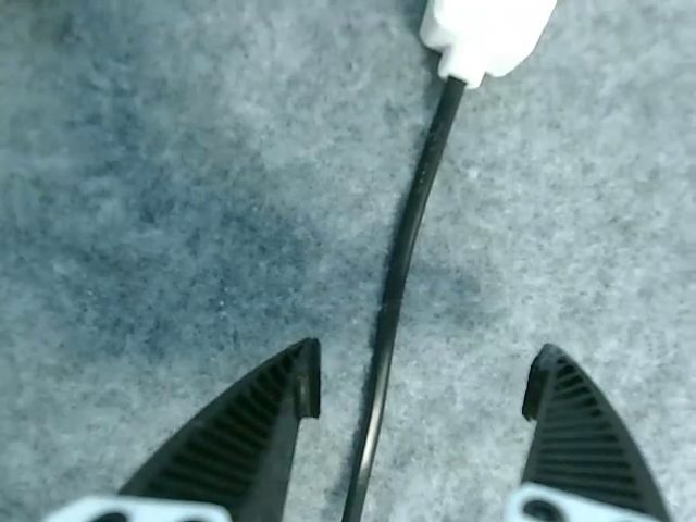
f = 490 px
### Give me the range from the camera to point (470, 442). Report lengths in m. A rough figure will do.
0.14 meters

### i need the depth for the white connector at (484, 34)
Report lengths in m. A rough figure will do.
0.12 meters

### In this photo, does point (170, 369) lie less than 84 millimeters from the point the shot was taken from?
no

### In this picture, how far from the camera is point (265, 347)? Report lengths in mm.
133 millimeters

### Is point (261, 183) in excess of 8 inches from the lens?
no

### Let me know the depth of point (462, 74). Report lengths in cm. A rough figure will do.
13 centimeters

